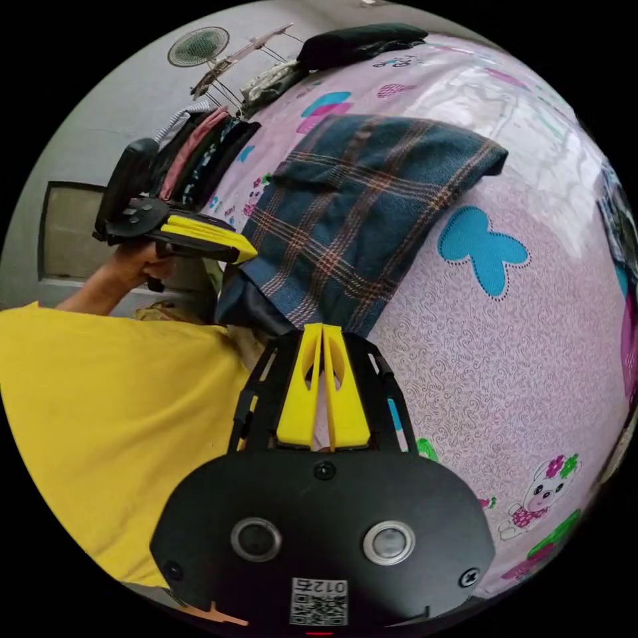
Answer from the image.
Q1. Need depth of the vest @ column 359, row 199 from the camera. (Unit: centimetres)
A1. approx. 16.8 centimetres

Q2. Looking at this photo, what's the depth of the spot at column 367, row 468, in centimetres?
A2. approx. 4.3 centimetres

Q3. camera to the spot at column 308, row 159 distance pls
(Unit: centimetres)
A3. approx. 18.9 centimetres

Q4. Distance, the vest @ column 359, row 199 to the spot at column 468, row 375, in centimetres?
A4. approx. 20.6 centimetres

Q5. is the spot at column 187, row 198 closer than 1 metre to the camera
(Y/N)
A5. Y

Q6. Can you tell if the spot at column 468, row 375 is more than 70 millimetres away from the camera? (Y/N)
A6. Y

